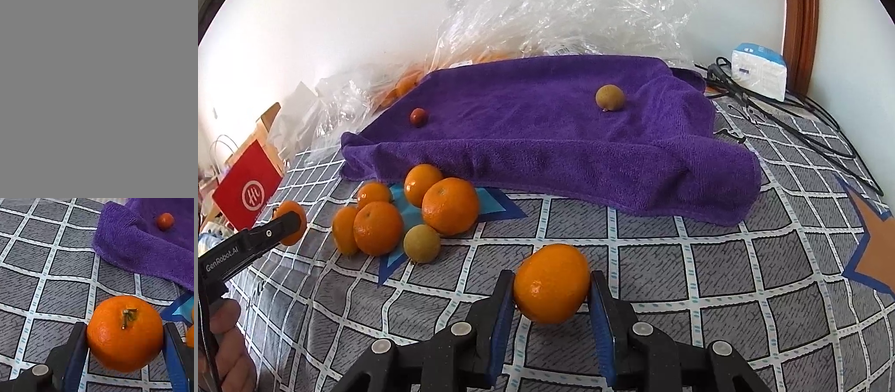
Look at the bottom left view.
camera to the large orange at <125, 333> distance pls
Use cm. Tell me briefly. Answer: The large orange at <125, 333> appears at a camera distance of 10.1 cm.
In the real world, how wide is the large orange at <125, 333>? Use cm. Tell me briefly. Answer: For the large orange at <125, 333>, the width is 3.9 cm.
